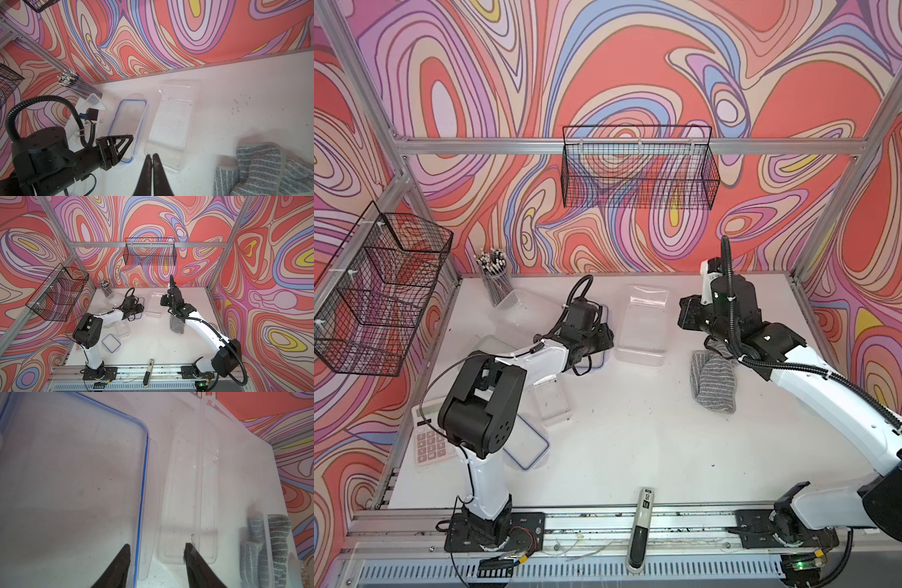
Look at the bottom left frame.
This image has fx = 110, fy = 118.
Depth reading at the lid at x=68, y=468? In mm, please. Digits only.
127
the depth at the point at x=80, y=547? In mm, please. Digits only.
119
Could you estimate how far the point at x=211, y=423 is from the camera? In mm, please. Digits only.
291
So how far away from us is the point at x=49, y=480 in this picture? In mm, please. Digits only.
117
